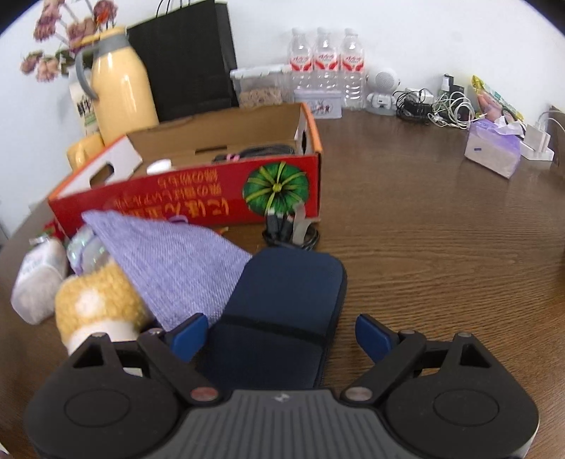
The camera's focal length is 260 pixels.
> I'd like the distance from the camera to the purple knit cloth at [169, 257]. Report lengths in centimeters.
About 17.3 cm from the camera.
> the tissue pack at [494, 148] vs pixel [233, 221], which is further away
Looks like the tissue pack at [494, 148].
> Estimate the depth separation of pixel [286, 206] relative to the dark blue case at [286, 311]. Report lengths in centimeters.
by 9.8 cm
